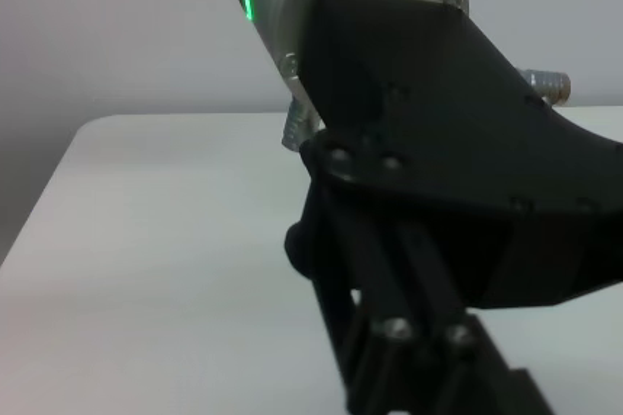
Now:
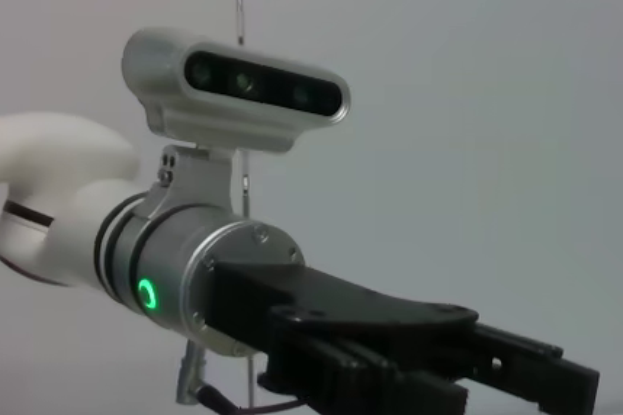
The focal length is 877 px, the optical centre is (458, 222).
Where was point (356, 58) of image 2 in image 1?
out of view
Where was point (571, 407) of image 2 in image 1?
moved
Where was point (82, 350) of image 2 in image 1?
[159, 4]
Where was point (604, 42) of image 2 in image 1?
out of view
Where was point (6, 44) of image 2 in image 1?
out of view
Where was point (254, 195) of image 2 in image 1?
out of view
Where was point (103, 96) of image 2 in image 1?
out of view
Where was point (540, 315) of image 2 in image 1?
out of view
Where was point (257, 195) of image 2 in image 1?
out of view
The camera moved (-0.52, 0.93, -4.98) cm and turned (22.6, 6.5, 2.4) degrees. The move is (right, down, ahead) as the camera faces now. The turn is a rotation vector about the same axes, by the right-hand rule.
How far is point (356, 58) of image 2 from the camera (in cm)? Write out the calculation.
Same point in image 1: out of view, so can't triangulate
Depth ≈ 72.6 cm
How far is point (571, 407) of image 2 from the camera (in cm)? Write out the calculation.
Same point in image 1: it moved, so can't triangulate
Depth ≈ 33.8 cm
